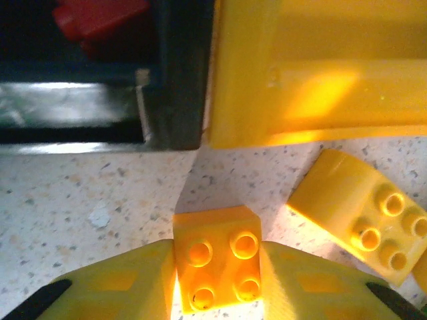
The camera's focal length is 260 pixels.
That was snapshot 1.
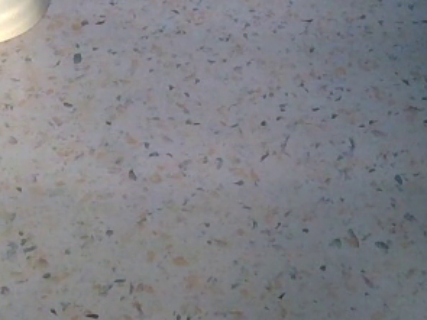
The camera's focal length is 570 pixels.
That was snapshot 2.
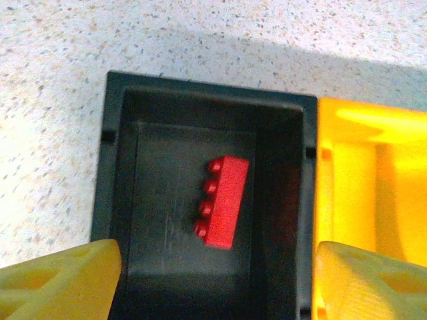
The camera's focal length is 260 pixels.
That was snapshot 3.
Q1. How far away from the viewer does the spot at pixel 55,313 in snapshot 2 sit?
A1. 16.5 cm

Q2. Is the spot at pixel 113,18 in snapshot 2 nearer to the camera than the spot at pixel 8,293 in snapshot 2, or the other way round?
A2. the spot at pixel 8,293 in snapshot 2

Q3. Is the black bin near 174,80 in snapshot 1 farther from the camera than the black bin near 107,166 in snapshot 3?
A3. nope

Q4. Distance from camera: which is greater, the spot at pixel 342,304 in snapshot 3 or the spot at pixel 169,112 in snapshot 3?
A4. the spot at pixel 169,112 in snapshot 3

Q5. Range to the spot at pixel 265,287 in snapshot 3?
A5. 18.2 cm

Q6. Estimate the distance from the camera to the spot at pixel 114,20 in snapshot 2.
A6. 22.9 cm

